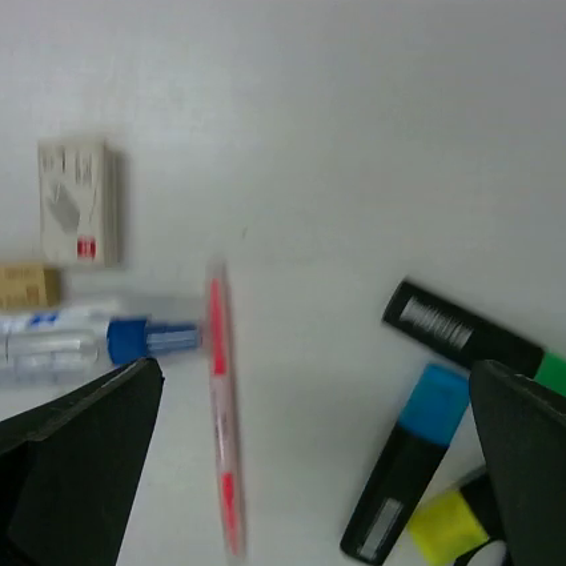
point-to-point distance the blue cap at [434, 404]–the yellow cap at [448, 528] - 62 mm
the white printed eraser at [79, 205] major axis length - 57 mm
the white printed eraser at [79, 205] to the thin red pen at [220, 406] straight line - 114 mm
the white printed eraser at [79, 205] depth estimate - 232 mm
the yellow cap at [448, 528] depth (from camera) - 250 mm
